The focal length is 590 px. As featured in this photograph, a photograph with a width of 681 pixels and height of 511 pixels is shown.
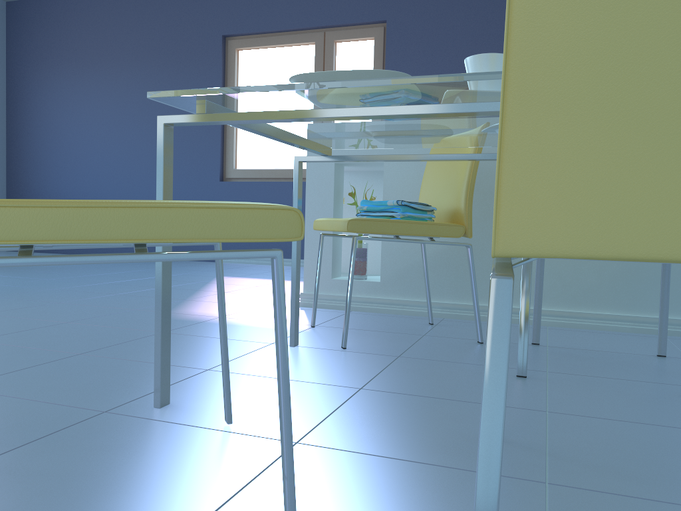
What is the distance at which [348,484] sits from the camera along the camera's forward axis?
820 mm

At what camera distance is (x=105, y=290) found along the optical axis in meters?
2.96

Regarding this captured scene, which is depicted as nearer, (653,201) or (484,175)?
(653,201)

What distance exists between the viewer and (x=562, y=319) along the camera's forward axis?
2.21 meters

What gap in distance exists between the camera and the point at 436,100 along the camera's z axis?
3.33ft

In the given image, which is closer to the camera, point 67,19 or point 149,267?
point 149,267

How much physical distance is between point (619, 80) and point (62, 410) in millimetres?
1053

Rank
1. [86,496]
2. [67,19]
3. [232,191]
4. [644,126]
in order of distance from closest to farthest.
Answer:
[644,126] → [86,496] → [232,191] → [67,19]

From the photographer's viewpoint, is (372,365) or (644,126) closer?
(644,126)

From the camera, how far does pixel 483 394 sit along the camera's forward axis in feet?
1.94

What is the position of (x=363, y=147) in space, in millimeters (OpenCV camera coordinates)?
(64, -303, 1652)

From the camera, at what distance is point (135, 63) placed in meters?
5.43

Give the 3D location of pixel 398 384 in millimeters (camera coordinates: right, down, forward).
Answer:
(132, 294, 1342)

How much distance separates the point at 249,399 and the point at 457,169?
108cm

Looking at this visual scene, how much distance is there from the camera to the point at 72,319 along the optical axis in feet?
6.87

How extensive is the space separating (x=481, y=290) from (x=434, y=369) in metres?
0.89

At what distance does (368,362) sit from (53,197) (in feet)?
17.1

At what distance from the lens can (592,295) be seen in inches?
85.8

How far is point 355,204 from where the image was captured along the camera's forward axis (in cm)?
253

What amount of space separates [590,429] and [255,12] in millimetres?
4742

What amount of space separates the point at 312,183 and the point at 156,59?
11.6 ft

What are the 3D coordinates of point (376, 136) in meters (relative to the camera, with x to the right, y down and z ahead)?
(0.09, -0.29, 1.45)

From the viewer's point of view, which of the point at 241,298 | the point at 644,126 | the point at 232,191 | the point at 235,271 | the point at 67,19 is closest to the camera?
the point at 644,126
